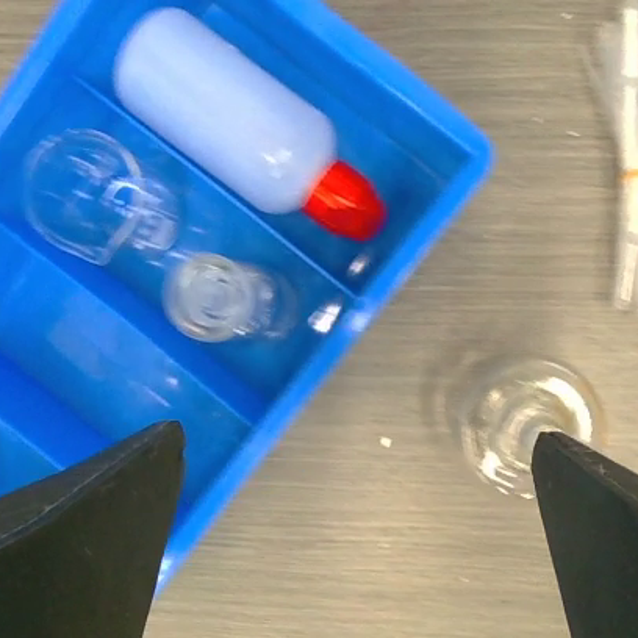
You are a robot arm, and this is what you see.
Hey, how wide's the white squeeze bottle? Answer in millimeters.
57
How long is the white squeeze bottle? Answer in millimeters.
154
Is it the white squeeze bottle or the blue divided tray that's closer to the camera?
white squeeze bottle
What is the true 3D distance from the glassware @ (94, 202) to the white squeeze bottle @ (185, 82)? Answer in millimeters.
105
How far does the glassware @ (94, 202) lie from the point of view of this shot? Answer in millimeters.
361
